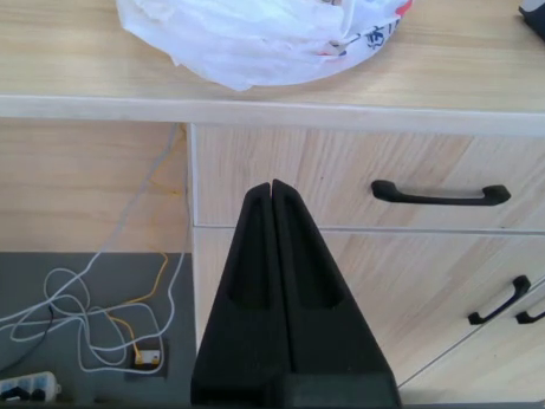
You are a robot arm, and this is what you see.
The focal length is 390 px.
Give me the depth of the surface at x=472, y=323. roughly 57.6 cm
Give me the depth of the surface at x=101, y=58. roughly 27.4 cm
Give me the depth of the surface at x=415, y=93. roughly 30.2 cm
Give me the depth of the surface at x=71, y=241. roughly 114.2 cm
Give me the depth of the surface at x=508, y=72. roughly 33.3 cm
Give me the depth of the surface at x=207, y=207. roughly 35.8 cm
